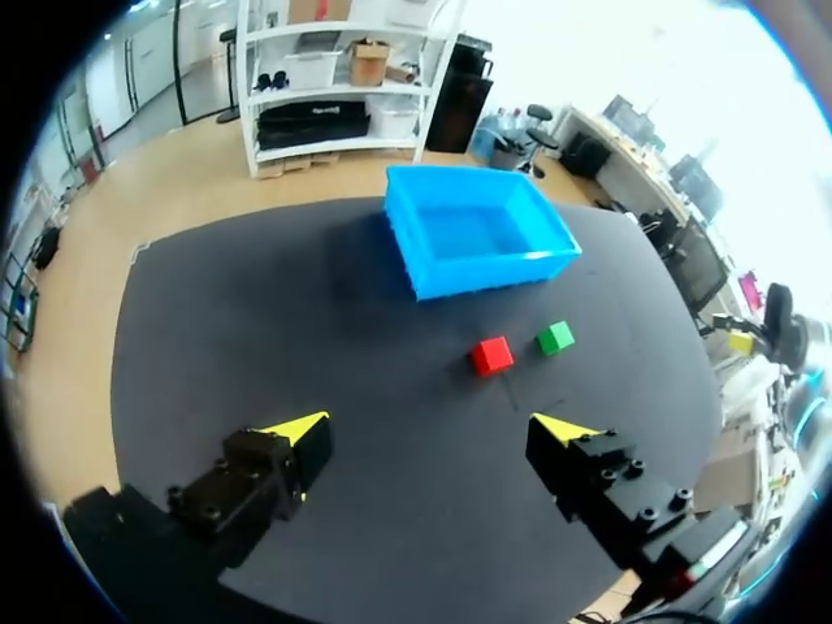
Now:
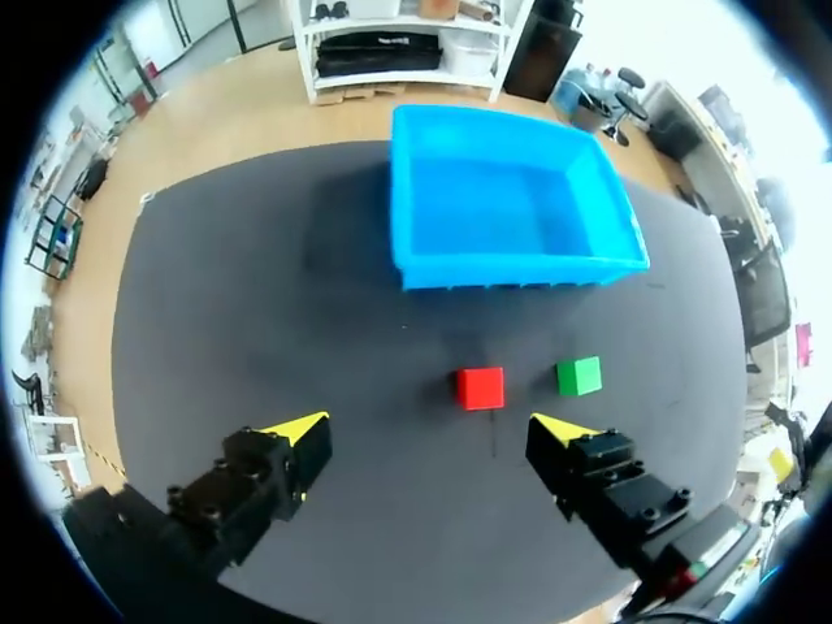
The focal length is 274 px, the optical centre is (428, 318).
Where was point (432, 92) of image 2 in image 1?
[362, 159]
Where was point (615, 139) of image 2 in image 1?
[532, 174]
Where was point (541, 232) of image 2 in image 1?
[499, 249]
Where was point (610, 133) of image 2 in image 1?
[526, 169]
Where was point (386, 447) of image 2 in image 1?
[433, 423]
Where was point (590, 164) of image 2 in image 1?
[524, 195]
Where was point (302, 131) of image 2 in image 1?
[248, 205]
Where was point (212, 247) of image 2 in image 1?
[230, 286]
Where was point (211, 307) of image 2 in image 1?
[239, 336]
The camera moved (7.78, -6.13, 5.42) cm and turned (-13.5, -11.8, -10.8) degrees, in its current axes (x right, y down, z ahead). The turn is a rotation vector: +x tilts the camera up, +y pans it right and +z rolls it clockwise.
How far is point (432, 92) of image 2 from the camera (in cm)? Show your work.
Same point in image 1: (362, 159)
Lens distortion: too large to triangulate
Estimated depth ≈ 123.5 cm
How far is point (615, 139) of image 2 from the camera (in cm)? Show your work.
Same point in image 1: (532, 174)
Lens distortion: too large to triangulate
Estimated depth ≈ 137.1 cm
